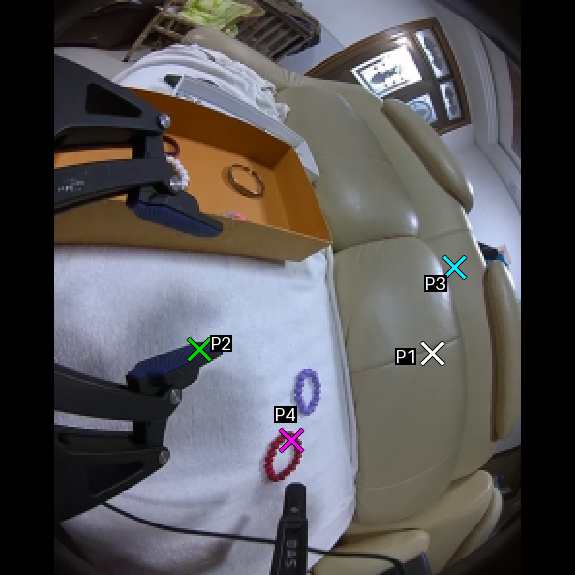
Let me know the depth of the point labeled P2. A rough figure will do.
10 cm.

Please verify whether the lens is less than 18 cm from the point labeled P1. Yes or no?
No.

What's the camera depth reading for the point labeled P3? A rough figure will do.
42 cm.

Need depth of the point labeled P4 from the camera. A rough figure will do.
21 cm.

